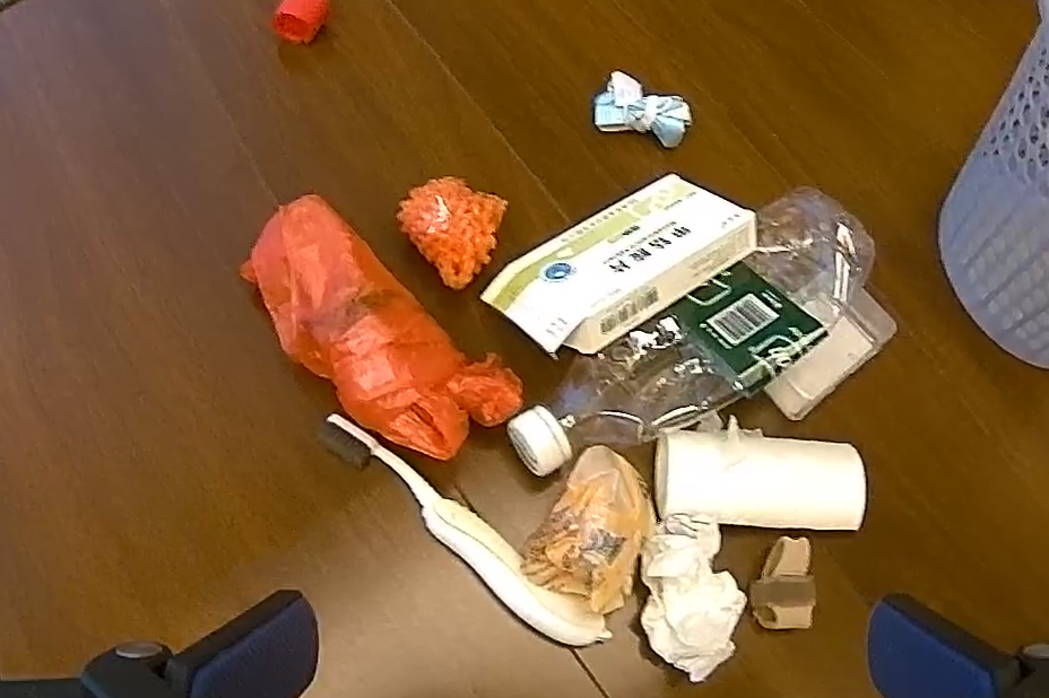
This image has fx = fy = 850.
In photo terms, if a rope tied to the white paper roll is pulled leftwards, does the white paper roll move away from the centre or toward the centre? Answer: Toward the centre.
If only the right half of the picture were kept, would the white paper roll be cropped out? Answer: No.
